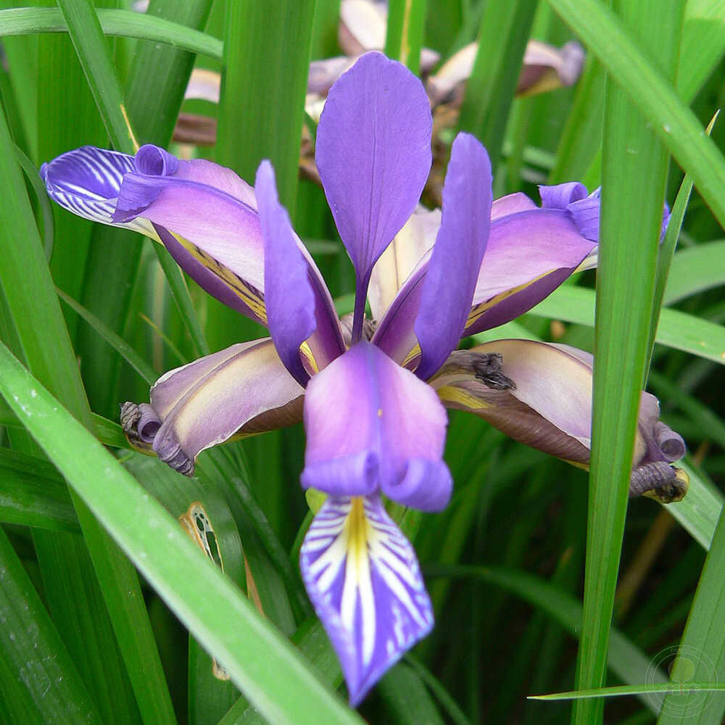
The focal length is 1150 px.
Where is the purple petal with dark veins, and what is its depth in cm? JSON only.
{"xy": [454, 255], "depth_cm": 11.9}
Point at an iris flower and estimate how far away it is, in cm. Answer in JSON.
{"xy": [360, 357], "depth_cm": 12.7}
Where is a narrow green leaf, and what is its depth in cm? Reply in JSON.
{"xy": [668, 252], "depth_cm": 13.6}
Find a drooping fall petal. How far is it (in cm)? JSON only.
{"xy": [548, 401], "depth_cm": 13.7}
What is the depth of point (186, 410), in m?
0.133
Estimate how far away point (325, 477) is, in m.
0.110
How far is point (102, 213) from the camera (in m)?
0.143
